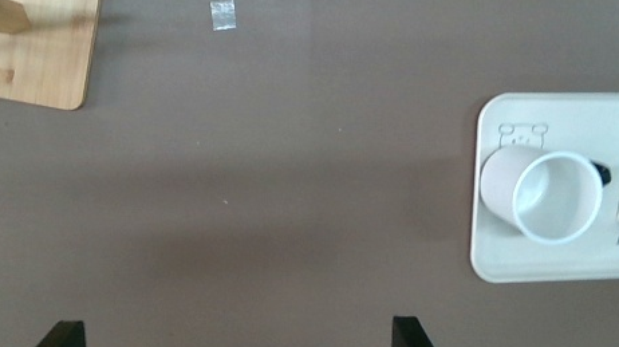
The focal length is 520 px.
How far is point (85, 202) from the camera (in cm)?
55.2
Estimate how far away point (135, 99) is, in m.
0.545
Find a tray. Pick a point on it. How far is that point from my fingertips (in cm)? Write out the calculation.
Where the fingertips would meet: pixel (242, 330), depth ≈ 16.4 cm
Tray: pixel (611, 127), depth ≈ 60.2 cm
Forward = object depth − fingertip depth = 60.2 − 16.4 = 43.8 cm
Right of the fingertips ≈ 40.4 cm
Down from the fingertips ≈ -7.0 cm
Distance = √(forward² + right² + down²) = √(43.8² + 40.4² + (-7.0)²) = 60.0 cm
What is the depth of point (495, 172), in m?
0.575
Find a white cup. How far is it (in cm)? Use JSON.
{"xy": [545, 192], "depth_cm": 60.4}
